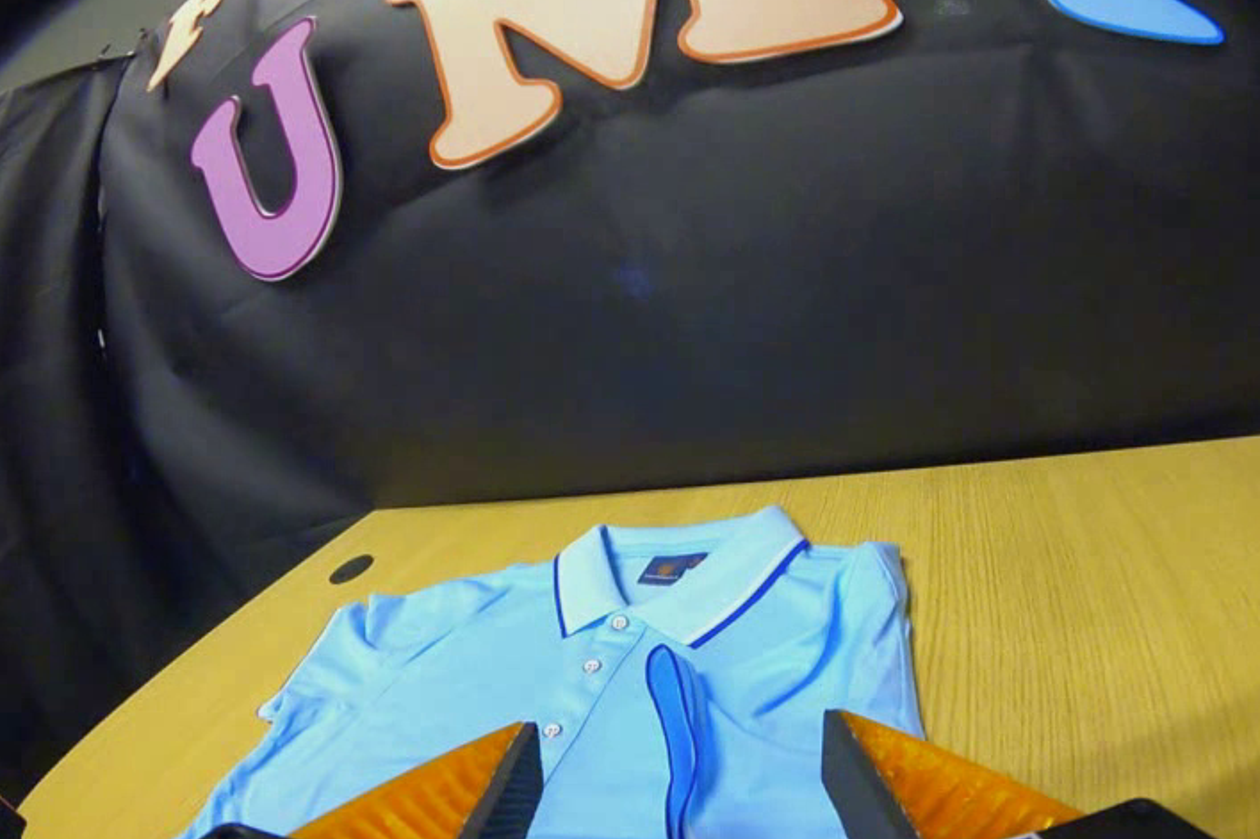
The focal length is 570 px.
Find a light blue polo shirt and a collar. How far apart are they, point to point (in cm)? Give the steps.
Light blue polo shirt: at (713, 681), depth ≈ 25.2 cm
Collar: at (752, 544), depth ≈ 35.4 cm
Gap across the image ≈ 6.9 cm
Depth gap = 35.4 - 25.2 = 10.2 cm
Straight-line distance = sqrt(gap across the image^2 + depth gap^2) = sqrt(6.9^2 + 10.2^2) = 12.3 cm
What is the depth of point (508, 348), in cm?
43.3
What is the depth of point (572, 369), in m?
0.44
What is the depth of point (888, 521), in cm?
35.8
